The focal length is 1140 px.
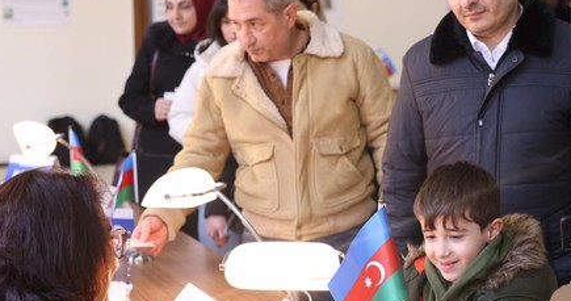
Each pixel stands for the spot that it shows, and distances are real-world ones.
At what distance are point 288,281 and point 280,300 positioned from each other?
939 millimetres

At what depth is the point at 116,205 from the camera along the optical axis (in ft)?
12.2

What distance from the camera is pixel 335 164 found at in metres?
3.60

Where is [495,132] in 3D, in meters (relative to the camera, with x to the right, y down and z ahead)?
(0.55, -0.05, 2.95)

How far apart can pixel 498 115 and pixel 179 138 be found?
1.97 metres

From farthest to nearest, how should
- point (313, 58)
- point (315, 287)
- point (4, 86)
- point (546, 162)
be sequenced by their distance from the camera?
point (4, 86), point (313, 58), point (546, 162), point (315, 287)

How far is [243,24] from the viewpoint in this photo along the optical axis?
11.2ft

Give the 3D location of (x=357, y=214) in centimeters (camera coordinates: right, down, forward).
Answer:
(23, 21, 365)

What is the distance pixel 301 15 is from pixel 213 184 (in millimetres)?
1086

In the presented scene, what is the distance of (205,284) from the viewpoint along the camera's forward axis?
3.61m

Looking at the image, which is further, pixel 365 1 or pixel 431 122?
pixel 365 1

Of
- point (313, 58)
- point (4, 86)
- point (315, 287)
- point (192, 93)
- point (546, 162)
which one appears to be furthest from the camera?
point (4, 86)

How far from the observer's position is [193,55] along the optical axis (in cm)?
550

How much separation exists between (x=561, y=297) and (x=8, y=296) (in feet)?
2.92

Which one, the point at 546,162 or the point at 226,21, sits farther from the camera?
the point at 226,21

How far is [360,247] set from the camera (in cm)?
223

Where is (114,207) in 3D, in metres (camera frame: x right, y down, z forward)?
(-0.55, 0.18, 3.71)

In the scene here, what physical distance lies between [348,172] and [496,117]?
2.48ft

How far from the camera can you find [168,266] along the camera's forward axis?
3906mm

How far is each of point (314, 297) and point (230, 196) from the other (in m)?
1.21

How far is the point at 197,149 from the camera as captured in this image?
145 inches

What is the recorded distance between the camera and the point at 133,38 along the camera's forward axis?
11205 mm

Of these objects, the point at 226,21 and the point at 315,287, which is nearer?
the point at 315,287
